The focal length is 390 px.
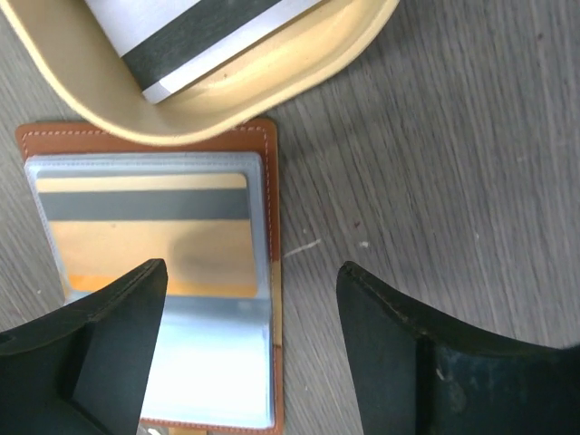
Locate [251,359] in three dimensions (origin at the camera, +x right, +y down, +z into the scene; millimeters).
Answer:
(-17, 62, 170)

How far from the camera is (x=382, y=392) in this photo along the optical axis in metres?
0.100

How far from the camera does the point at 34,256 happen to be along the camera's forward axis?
175 mm

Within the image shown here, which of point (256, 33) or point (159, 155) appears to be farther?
point (159, 155)

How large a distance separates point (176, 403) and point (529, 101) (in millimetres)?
193

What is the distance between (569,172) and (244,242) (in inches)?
4.58

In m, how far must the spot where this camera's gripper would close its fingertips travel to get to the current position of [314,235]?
0.031

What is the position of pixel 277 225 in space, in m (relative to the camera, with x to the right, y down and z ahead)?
(-0.005, 0.003, 0.156)

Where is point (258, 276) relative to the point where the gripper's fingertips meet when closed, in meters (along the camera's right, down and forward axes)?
(0.003, 0.004, 0.007)

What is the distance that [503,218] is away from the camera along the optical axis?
0.492 feet

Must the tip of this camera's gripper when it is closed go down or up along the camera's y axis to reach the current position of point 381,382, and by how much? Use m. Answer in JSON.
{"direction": "down", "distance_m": 0.022}

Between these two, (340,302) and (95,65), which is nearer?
(95,65)

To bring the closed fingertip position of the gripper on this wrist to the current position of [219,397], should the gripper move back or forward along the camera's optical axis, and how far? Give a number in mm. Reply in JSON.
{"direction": "forward", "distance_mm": 33}

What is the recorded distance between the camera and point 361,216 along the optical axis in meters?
0.154

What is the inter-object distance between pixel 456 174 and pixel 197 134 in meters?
0.094

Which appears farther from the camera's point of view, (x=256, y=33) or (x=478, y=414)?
(x=256, y=33)

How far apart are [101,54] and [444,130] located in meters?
0.117

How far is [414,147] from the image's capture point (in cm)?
14.3

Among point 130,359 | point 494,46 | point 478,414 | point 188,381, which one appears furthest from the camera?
point 188,381

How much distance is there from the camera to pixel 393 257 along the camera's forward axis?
0.160 m

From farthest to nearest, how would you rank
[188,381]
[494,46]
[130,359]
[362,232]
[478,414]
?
[188,381]
[362,232]
[494,46]
[130,359]
[478,414]

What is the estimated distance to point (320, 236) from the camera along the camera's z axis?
0.159 metres

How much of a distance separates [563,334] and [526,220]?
0.055 metres

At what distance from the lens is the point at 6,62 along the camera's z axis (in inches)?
5.59

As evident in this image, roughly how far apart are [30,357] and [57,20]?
0.096 metres

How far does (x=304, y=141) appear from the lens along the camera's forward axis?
0.476 feet

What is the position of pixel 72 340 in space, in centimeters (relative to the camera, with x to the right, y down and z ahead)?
(-4.3, 2.4, 7.3)
